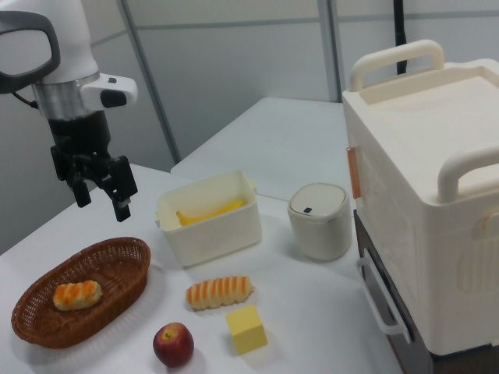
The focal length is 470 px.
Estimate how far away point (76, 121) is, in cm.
65.1
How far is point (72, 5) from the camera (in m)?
0.577
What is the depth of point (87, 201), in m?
0.762
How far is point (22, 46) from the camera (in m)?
0.523
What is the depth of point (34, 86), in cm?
60.6
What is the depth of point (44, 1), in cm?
54.9
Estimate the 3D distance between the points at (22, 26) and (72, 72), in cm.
8.7
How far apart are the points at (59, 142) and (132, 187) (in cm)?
11.4
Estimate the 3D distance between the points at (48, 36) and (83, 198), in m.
0.283
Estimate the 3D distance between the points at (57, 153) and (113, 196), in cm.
11.9
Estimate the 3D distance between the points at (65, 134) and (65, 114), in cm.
3.3
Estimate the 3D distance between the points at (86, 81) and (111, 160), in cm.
11.2
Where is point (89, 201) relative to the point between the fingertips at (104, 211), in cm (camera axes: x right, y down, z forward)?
-3.2, -1.5, 2.6
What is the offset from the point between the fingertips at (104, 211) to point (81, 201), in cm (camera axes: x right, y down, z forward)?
-4.0, -1.5, 1.4
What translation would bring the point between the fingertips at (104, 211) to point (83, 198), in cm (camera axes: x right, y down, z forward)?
-3.8, -2.0, 1.5
